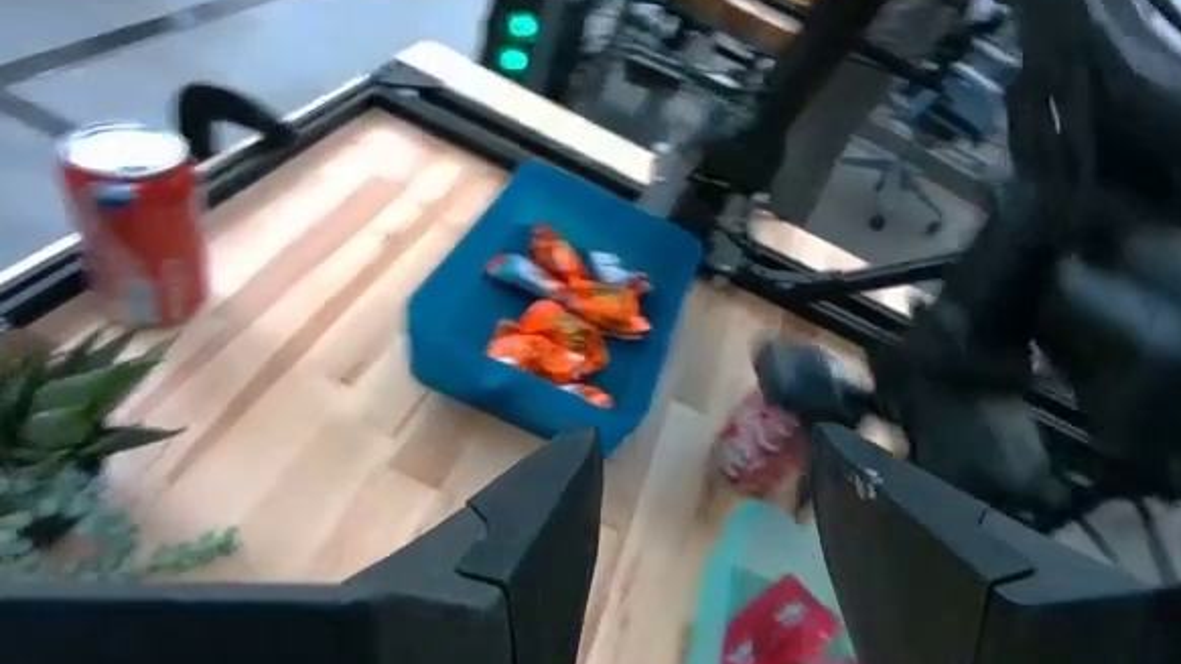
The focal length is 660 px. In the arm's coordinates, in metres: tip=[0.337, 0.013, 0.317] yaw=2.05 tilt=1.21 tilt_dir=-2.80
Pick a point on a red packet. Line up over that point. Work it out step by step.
Red packet: at (782, 630)
Going straight down, the gripper lands: below the image
Offset right in the image ≈ 0.200 m
Offset up in the image ≈ 0.134 m
Image right, in the arm's axes = (cos(yaw), sin(yaw)) = (cos(2.05), sin(2.05)) = (-0.461, 0.887)
Image up, in the arm's axes = (-sin(yaw), cos(yaw)) = (-0.887, -0.461)
Move = offset right × image right + offset up × image up = 0.200 × (-0.461, 0.887) + 0.134 × (-0.887, -0.461) = (-0.211, 0.116) m
Goal = tip + move = (0.337, 0.013) + (-0.211, 0.116) = (0.126, 0.129) m
Distance to move = √((-0.211)² + 0.116²) = 0.241 m
Lined up to begin with (within 0.02 m)? 0.241 ≥ 0.02, so no
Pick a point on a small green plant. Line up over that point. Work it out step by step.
Small green plant: at (65, 388)
Going straight down, the gripper lands: below the image
Offset right in the image ≈ -0.214 m
Offset up in the image ≈ 0.134 m
Image right, in the arm's axes = (cos(yaw), sin(yaw)) = (cos(2.05), sin(2.05)) = (-0.461, 0.887)
Image up, in the arm's axes = (-sin(yaw), cos(yaw)) = (-0.887, -0.461)
Move = offset right × image right + offset up × image up = -0.214 × (-0.461, 0.887) + 0.134 × (-0.887, -0.461) = (-0.020, -0.252) m
Goal = tip + move = (0.337, 0.013) + (-0.020, -0.252) = (0.317, -0.239) m
Distance to move = √((-0.020)² + (-0.252)²) = 0.253 m
Lined up to begin with (within 0.02 m)? 0.253 ≥ 0.02, so no
